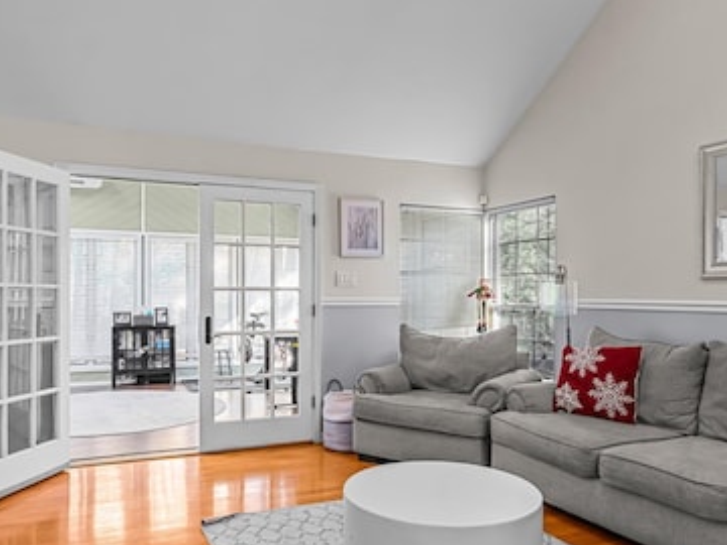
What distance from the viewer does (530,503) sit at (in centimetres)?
242

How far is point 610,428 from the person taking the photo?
3348 mm

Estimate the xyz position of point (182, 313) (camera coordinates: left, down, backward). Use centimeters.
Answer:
(246, 57, -863)

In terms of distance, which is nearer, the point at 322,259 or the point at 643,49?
the point at 643,49

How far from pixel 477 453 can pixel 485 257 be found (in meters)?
2.16

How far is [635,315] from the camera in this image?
4.12 meters

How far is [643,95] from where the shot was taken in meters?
4.08

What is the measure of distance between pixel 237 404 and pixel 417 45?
2.77 meters

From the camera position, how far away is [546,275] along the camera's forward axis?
196 inches

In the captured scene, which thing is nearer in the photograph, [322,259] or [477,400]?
[477,400]

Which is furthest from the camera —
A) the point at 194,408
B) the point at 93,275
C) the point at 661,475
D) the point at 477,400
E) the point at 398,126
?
the point at 93,275

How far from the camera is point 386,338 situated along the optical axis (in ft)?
17.2

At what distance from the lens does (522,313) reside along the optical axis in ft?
17.2

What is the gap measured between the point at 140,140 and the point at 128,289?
4390 mm

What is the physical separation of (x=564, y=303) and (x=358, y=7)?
242 centimetres

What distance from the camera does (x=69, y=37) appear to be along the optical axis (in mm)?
3663

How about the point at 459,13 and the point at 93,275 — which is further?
the point at 93,275

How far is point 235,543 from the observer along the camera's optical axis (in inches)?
114

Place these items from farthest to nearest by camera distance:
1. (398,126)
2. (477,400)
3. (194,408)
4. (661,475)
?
(194,408) > (398,126) > (477,400) > (661,475)

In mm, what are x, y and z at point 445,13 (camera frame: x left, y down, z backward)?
(-502, -1611, -4126)

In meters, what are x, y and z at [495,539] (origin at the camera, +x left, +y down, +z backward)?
(-0.45, 0.91, -2.19)

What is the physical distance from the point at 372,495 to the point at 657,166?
9.00 feet

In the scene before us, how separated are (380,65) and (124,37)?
164cm
